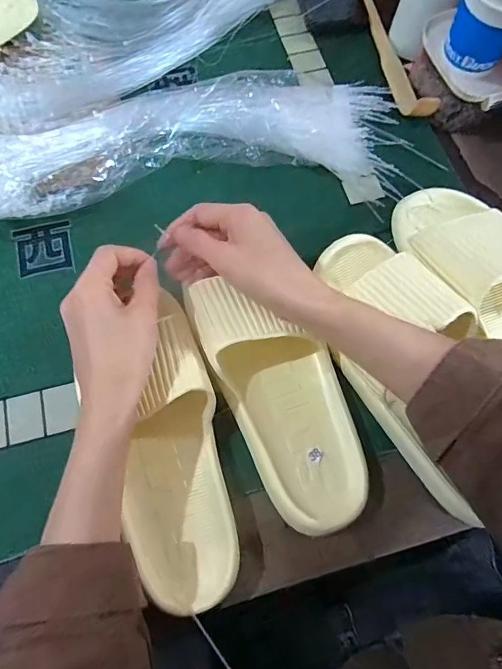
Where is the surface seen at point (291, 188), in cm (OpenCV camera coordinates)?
(4.3, -15.6, 46.2)

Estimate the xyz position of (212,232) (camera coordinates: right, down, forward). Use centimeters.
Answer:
(-3.0, -8.1, 34.2)

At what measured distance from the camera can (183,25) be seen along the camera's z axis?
510mm

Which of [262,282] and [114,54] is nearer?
[262,282]

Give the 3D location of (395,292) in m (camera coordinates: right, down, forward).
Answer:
(0.120, -0.036, 0.370)

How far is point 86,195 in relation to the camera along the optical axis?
421 mm

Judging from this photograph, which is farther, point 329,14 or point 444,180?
point 329,14

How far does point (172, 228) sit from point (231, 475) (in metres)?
0.21

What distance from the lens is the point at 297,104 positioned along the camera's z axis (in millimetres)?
420

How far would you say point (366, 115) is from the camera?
0.44m

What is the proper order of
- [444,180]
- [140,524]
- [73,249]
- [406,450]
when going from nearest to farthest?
[140,524]
[406,450]
[73,249]
[444,180]

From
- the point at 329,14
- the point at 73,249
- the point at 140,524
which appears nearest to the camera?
the point at 140,524

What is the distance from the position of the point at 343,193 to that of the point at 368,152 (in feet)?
0.15

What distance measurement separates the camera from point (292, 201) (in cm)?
46.9

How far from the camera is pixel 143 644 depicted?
29.2cm

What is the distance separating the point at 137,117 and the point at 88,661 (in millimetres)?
444

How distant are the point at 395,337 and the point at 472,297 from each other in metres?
0.11

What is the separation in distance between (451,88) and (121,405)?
1.449 feet

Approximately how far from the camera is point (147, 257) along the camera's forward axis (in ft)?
1.15

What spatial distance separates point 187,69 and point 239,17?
0.338ft

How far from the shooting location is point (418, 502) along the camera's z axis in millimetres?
374

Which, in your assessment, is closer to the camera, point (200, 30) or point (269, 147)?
point (269, 147)

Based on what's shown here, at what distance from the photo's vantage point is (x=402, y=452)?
0.37 m
